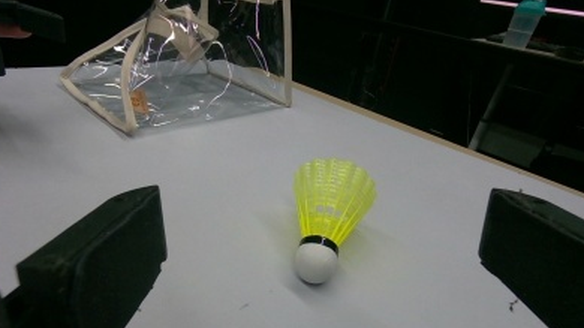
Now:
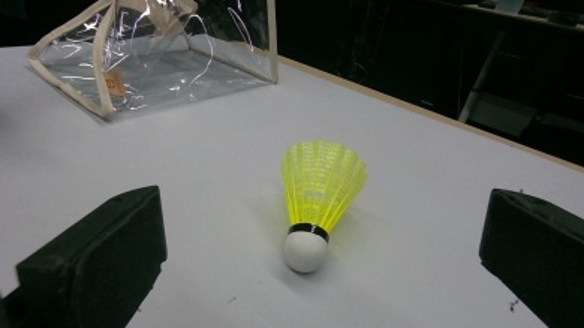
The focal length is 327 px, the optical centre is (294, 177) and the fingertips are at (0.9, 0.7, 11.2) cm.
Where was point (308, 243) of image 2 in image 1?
[318, 254]
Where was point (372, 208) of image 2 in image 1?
[380, 227]
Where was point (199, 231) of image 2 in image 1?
[213, 241]
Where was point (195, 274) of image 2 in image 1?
[208, 282]
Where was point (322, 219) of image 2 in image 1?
[333, 232]
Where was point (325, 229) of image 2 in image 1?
[335, 242]
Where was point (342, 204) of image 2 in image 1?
[351, 219]
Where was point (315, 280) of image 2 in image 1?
[324, 291]
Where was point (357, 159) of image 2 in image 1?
[367, 177]
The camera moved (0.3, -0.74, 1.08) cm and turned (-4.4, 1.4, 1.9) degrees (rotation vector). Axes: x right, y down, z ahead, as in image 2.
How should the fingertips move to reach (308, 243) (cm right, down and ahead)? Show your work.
Same point in image 1: (318, 254)
Lens distortion: small
Corrected for the turn = (318, 254) rotated by (4.4, -1.4, -1.9) degrees = (312, 227)
Disparity in y = 227 − 243 = -16 px
Pixels from centre = 227 − 177 = 50 px
Depth = (focal length × move down − pixels from centre × move ahead) / disparity = (327 × (-0.74) − 50 × 1.08) / (-16) = (-241.98 − 54) / (-16) = -295.98 / (-16) = 18.5 cm
Right of the camera = (x − centre x) × depth / focal length = (308 − 294) × 18.5 / 327 = 0.8 cm
Down from the camera = (y − centre y) × depth / focal length = (243 − 177) × 18.5 / 327 = 3.7 cm
Offset = (right, down, depth) − fingertips = (0.8, 3.7, 18.5) − (0.9, 0.7, 11.2) = (-0.1, 3.0, 7.3) cm
If I closed now, would that point be between the fingertips? no
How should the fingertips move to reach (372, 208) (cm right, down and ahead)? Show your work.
Same point in image 1: (380, 227)
Lens distortion: small
Corrected for the turn = (380, 227) rotated by (4.4, -1.4, -1.9) degrees = (372, 199)
Disparity in y = 199 − 208 = -9 px, too small to triangulate
Depth ≈ 26.6 cm
Right of the camera = (x − centre x) × depth / focal length = (372 − 294) × 26.6 / 327 = 6.3 cm
Down from the camera = (y − centre y) × depth / focal length = (208 − 177) × 26.6 / 327 = 2.5 cm
Offset = (right, down, depth) − fingertips = (6.3, 2.5, 26.6) − (0.9, 0.7, 11.2) = (5.4, 1.8, 15.4) cm
If I closed now, would that point be between the fingertips? no
